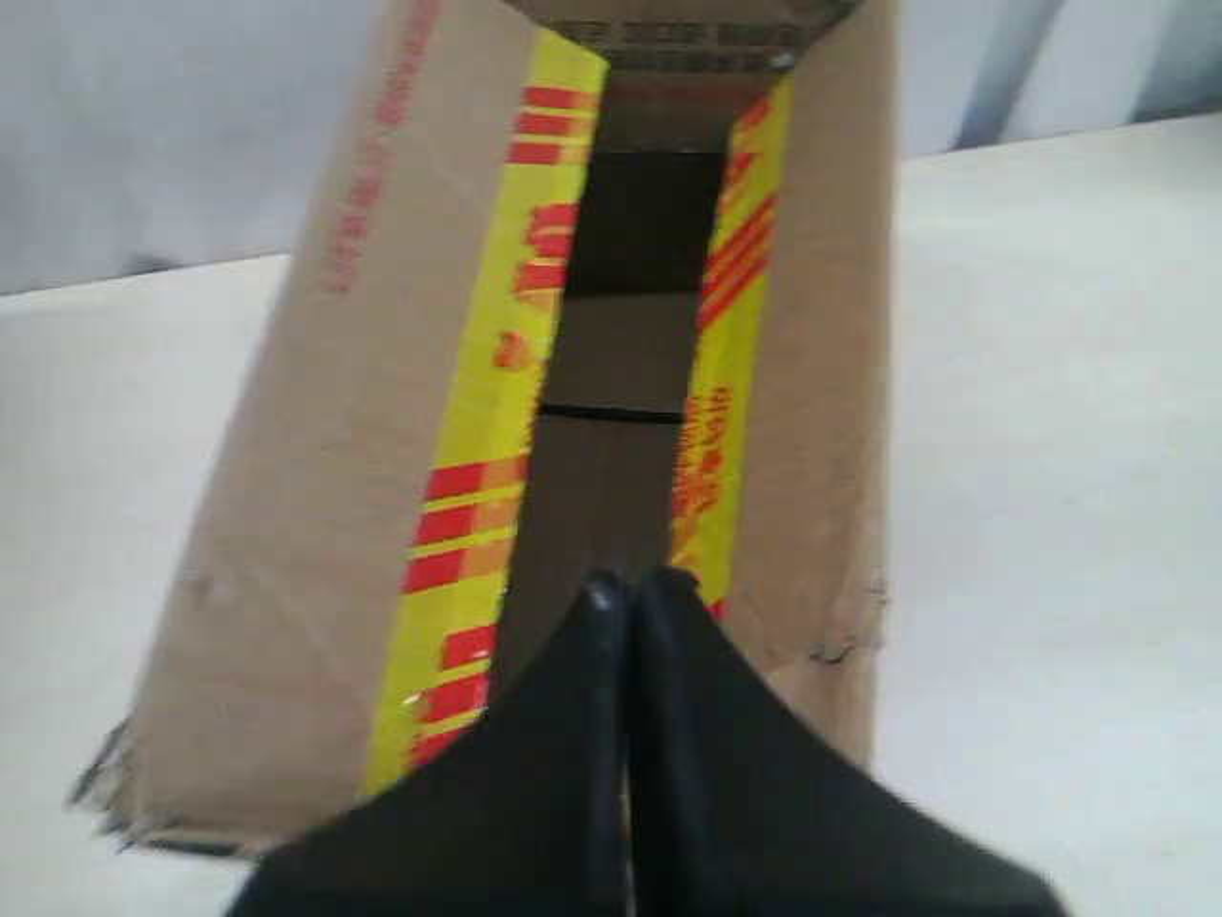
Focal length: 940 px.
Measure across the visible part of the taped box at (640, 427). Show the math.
Physical size ≈ 17.9 cm
Edges: (233, 419), (884, 432)
Size in the image = √((884 − 233)² + (432 − 419)²) = 651 px
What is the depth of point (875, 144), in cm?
31.2
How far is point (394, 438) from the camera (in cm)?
28.5
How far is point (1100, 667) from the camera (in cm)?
42.3
